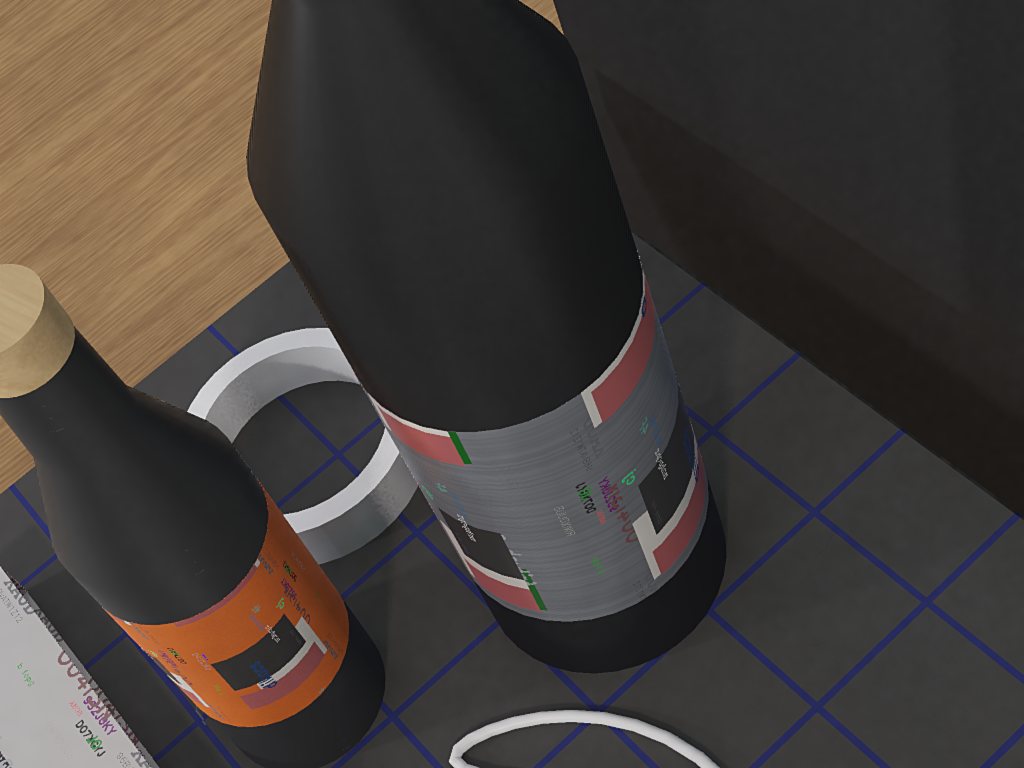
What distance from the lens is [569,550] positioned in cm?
52.3

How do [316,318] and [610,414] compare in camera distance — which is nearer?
[610,414]

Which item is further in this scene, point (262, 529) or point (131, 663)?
point (131, 663)

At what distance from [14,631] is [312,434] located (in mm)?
135

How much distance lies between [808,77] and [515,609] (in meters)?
0.225

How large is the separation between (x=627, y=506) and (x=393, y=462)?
0.141m

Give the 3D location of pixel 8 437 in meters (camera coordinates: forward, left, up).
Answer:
(1.544, 0.450, -0.048)

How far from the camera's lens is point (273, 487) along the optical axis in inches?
26.46

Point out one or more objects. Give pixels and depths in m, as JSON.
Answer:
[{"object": "bottle", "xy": [184, 545], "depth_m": 0.487}]

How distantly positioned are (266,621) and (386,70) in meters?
0.206

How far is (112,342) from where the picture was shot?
1578mm

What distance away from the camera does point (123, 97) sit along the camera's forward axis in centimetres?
176.7

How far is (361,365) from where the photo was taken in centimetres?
46.5

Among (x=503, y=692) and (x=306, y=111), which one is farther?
(x=503, y=692)

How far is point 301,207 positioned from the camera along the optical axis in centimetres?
41.2

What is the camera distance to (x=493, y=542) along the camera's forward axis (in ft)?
1.722

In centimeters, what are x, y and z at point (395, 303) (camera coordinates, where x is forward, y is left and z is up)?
(42.4, 2.9, 2.0)

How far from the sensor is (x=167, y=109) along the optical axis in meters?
1.739
